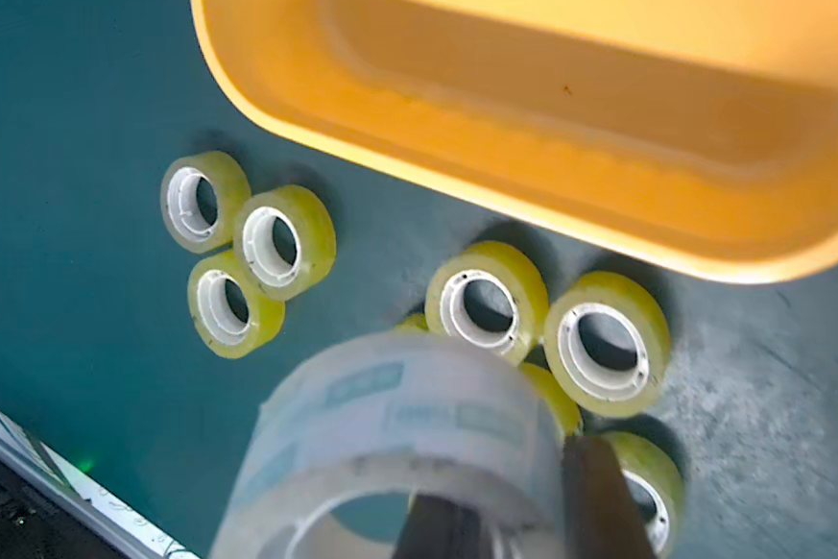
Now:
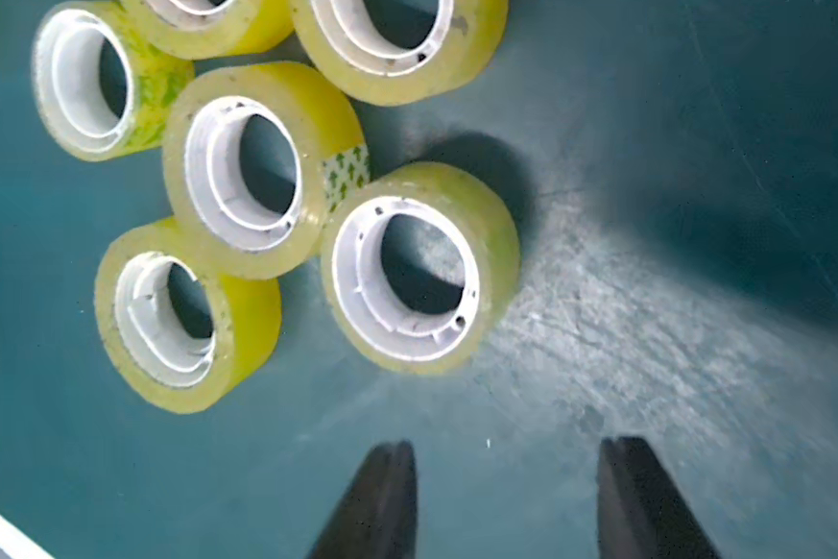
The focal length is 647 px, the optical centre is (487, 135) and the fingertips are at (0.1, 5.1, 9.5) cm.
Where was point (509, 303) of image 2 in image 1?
[682, 522]
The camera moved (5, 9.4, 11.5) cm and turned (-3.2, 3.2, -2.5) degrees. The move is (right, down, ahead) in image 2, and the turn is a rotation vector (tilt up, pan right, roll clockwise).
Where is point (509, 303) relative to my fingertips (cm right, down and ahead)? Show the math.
In image 1: (682, 522)
Lens distortion: small, but non-square pixels can throw off triangulation
Depth by eye ≈ 15.0 cm
Right of the camera ≈ 0.5 cm
Down from the camera ≈ 3.6 cm
From the fingertips = (right, down, depth) − fingertips = (0.5, 3.6, 15.0) − (0.1, 5.1, 9.5) = (0.4, -1.5, 5.5) cm
Would the fingertips close on that exact spot? no
